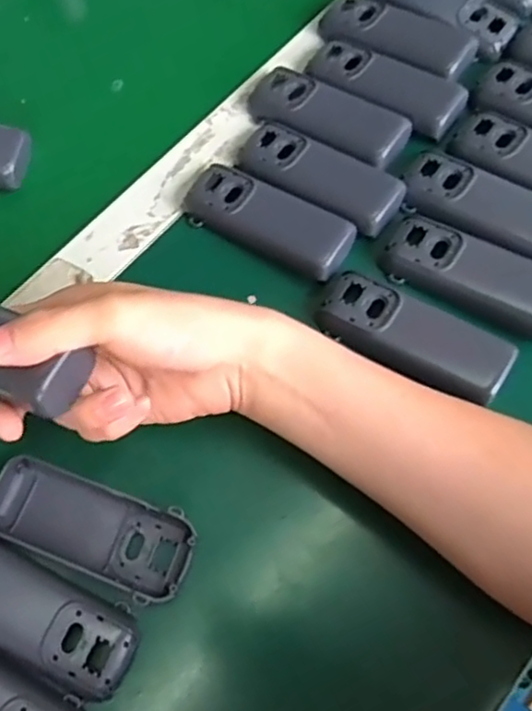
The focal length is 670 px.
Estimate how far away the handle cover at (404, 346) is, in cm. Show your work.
Opposite edges: (321, 294), (504, 381)
Actual span ≈ 11.3 cm
Span in pixels = √((504 - 321)² + (381 - 294)²) = 203 px
Depth = focal length × actual span / span in pixels = 670 × 11.3 / 203 = 37.3 cm
